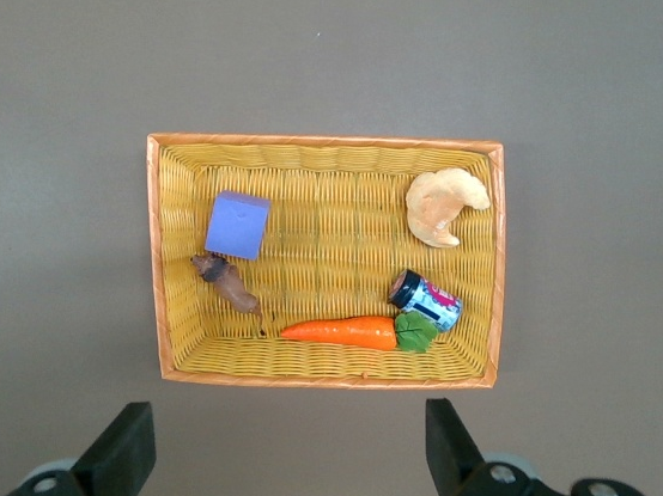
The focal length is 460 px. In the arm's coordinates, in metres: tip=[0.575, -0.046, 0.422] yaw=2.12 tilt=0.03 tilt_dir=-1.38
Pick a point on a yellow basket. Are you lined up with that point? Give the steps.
Yellow basket: pixel (336, 245)
Going straight down, the gripper lands at: (319, 251)
Offset right in the picture ~ 0.022 m
Offset up in the picture ~ 0.007 m
Picture right, in the arm's axes = (cos(yaw), sin(yaw)) = (cos(2.12), sin(2.12)) = (-0.522, 0.853)
Picture up, in the arm's axes = (-sin(yaw), cos(yaw)) = (-0.853, -0.522)
Move = offset right * picture right + offset up * picture up = 0.022 * (-0.522, 0.853) + 0.007 * (-0.853, -0.522) = (-0.017, 0.015) m
Target = tip + move = (0.575, -0.046) + (-0.017, 0.015) = (0.558, -0.031) m
Length of the move = sqrt((-0.017)**2 + 0.015**2) = 0.023 m
Lined up (within 0.02 m)? 0.023 >= 0.02, so no
